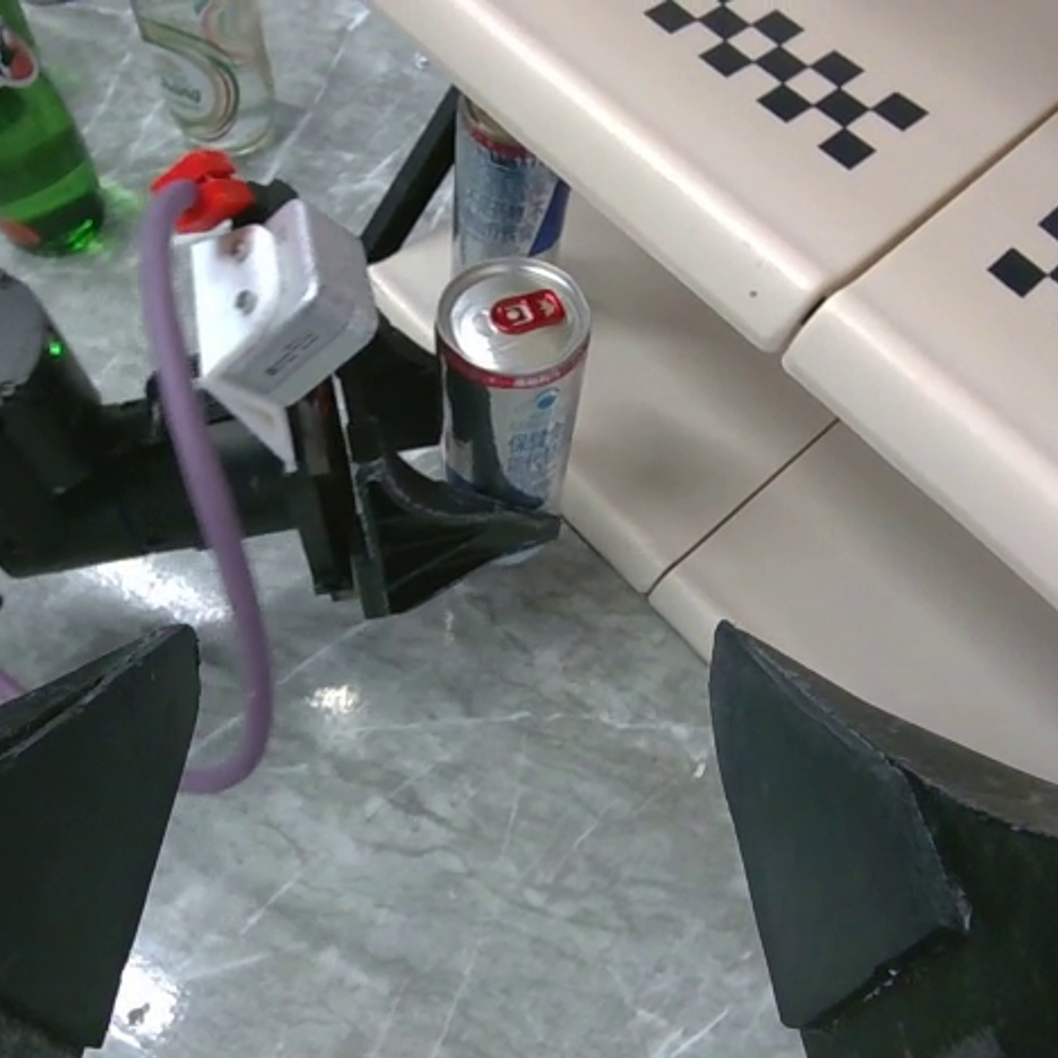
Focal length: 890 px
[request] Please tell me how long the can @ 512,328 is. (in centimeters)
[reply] 9.0 cm or so.
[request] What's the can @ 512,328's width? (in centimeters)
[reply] About 4.7 cm.
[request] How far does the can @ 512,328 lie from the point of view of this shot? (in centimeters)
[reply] 29.2 cm from the camera.
